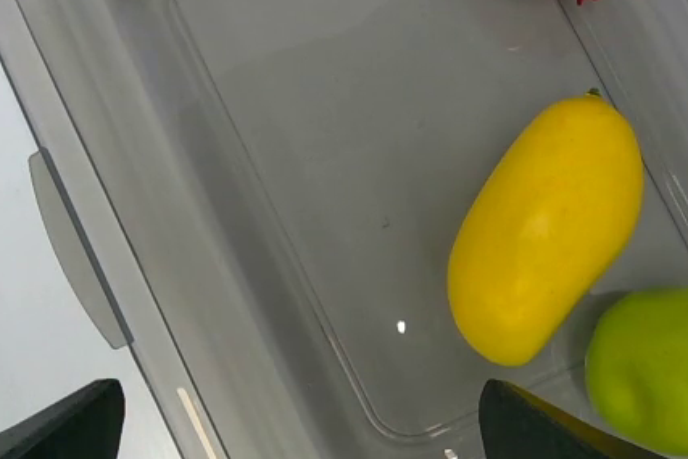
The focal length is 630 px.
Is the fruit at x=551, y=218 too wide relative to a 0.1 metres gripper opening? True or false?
false
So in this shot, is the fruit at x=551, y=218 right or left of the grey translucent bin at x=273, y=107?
right
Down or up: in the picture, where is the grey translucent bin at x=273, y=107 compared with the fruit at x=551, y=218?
up
